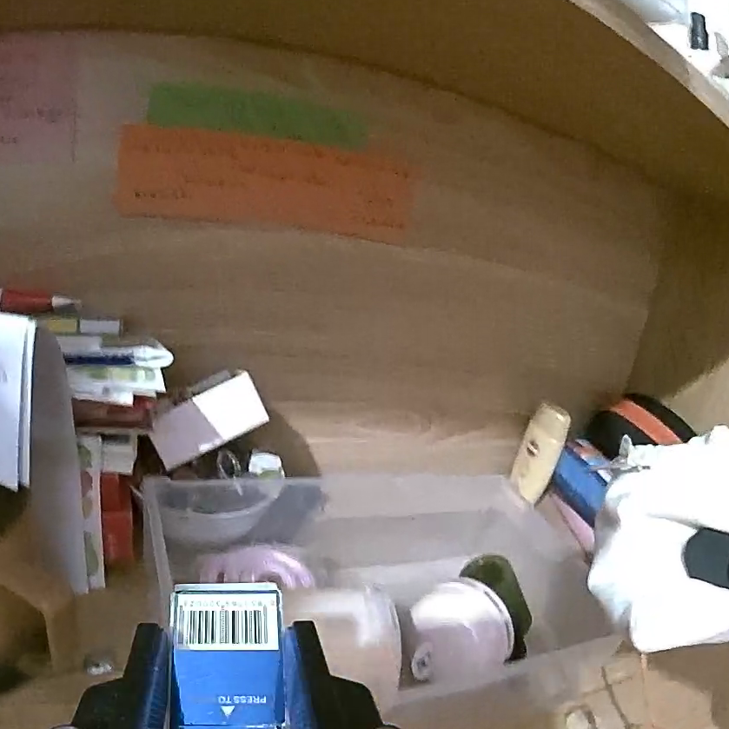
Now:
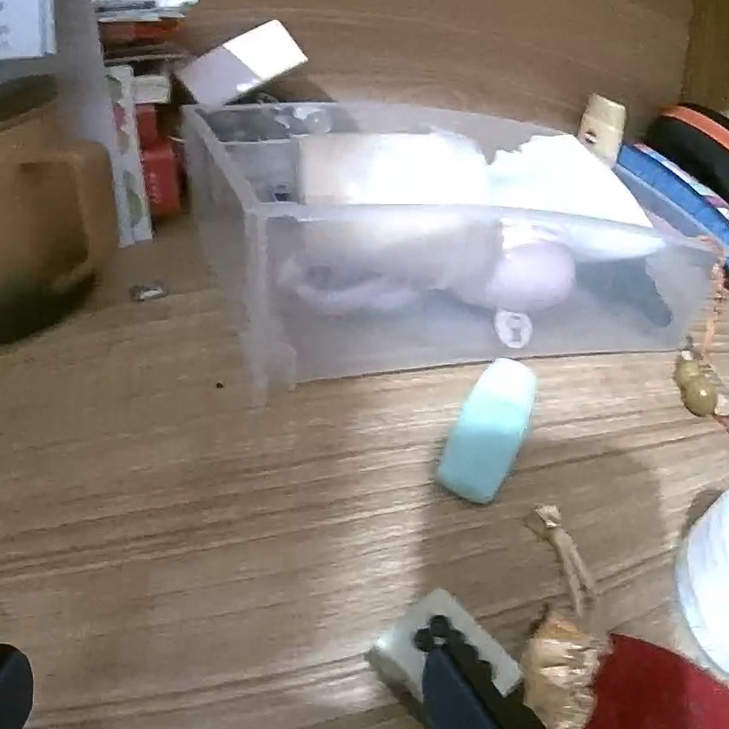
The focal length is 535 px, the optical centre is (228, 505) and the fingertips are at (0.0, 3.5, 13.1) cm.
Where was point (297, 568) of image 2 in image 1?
out of view
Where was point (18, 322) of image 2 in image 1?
out of view
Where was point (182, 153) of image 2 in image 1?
[140, 508]
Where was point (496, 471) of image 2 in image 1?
out of view
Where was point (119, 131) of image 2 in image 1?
[85, 498]
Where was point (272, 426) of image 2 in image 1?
out of view
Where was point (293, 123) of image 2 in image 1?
[245, 486]
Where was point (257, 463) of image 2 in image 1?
out of view
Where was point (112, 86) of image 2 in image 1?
[82, 456]
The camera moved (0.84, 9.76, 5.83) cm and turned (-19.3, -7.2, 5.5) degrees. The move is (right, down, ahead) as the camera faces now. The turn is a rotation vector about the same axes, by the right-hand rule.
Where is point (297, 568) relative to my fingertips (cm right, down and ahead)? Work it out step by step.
In image 1: out of view, so can't triangulate
Depth by eye ≈ 15.5 cm
Right of the camera = (x - centre x) × depth / focal length = (297 - 228) × 15.5 / 535 = 2.0 cm
Down from the camera = (y - centre y) × depth / focal length = (568 - 505) × 15.5 / 535 = 1.8 cm
From the fingertips = (right, down, depth) - fingertips = (2.0, 1.8, 15.5) - (0.0, 3.5, 13.1) = (2.0, -1.7, 2.4) cm
Would closing now pinch that exact spot? no
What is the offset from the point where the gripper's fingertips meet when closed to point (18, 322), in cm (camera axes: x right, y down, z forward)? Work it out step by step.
In image 1: out of view, so can't triangulate
Depth by eye ≈ 21.9 cm
Right of the camera ≈ -9.5 cm
Down from the camera ≈ -8.3 cm
From the fingertips = (right, down, depth) - fingertips = (-9.5, -8.3, 21.9) - (0.0, 3.5, 13.1) = (-9.5, -11.8, 8.8) cm
Would closing now pinch that exact spot? no
